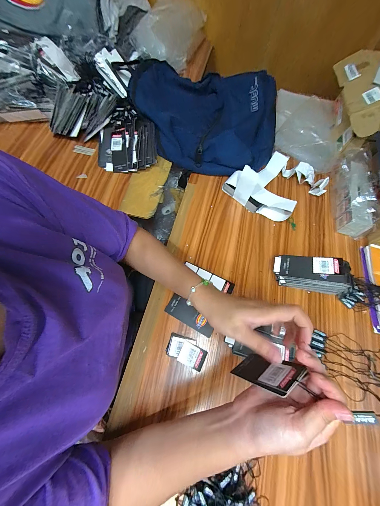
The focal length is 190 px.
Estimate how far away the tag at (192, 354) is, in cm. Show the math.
Edge pixels: (180, 350), (204, 361)
Real size ≈ 5.2 cm
Size in pixels = √((204 − 180)² + (361 − 350)²) = 26 px
Distance from the camera = focal length × real size / size in pixels = 190 × 5.2 / 26 = 38.0 cm
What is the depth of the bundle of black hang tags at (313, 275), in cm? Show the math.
Edge pixels: (273, 272), (352, 277)
Real size ≈ 16.5 cm
Size in pixels = √((352 − 273)² + (277 − 272)²) = 79 px
Distance from the camera = focal length × real size / size in pixels = 190 × 16.5 / 79 = 39.7 cm
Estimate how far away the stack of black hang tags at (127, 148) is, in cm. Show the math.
Edge pixels: (98, 146), (156, 146)
Real size ≈ 16.2 cm
Size in pixels = 156 − 98 = 58 px
Distance from the camera = focal length × real size / size in pixels = 190 × 16.2 / 58 = 53.1 cm
